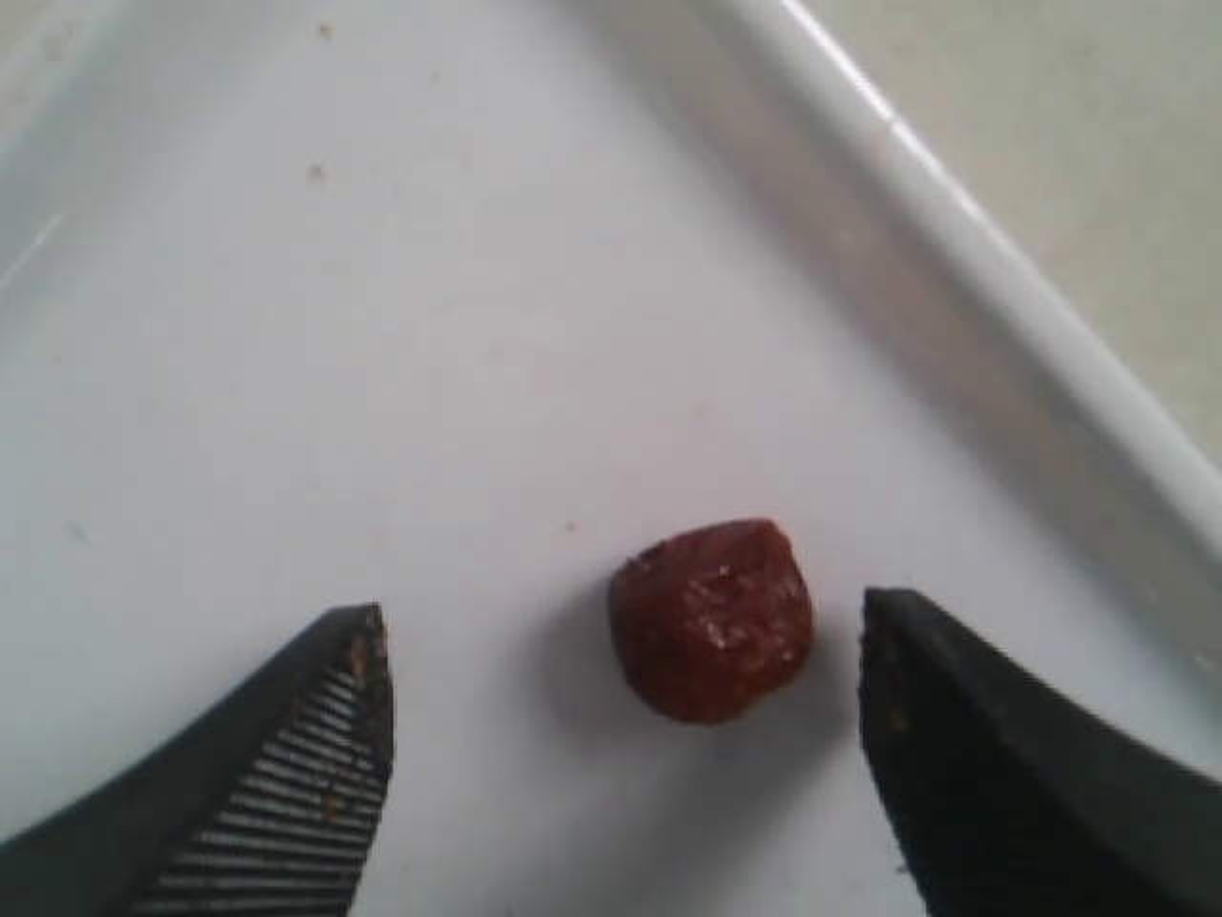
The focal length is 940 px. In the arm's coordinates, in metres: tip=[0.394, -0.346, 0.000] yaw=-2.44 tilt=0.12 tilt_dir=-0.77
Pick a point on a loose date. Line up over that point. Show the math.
Loose date: at (711, 619)
Going straight down, the gripper lands at: (620, 666)
Gap right in the image ~ 0.011 m
Gap up in the image ~ 0.009 m
Image right, in the arm's axes = (cos(yaw), sin(yaw)) = (cos(-2.44), sin(-2.44)) = (-0.764, -0.645)
Image up, in the arm's axes = (-sin(yaw), cos(yaw)) = (0.645, -0.764)
Move = gap right * image right + gap up * image up = 0.011 * (-0.764, -0.645) + 0.009 * (0.645, -0.764) = (-0.003, -0.014) m
Goal = tip + move = (0.394, -0.346) + (-0.003, -0.014) = (0.391, -0.360) m
Distance to move = sqrt((-0.003)**2 + (-0.014)**2) = 0.014 m
Lined up before moving (within 0.02 m)? 0.014 < 0.02, so yes
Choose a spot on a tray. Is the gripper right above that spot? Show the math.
Tray: at (917, 191)
Going straight down, the gripper lands at: (620, 666)
Gap right in the image ~ 0.035 m
Gap up in the image ~ 0.059 m
Image right, in the arm's axes = (cos(yaw), sin(yaw)) = (cos(-2.44), sin(-2.44)) = (-0.764, -0.645)
Image up, in the arm's axes = (-sin(yaw), cos(yaw)) = (0.645, -0.764)
Move = gap right * image right + gap up * image up = 0.035 * (-0.764, -0.645) + 0.059 * (0.645, -0.764) = (0.011, -0.068) m
Goal = tip + move = (0.394, -0.346) + (0.011, -0.068) = (0.405, -0.414) m
Distance to move = sqrt(0.011**2 + (-0.068)**2) = 0.069 m
Lined up (within 0.02 m)? 0.069 >= 0.02, so no
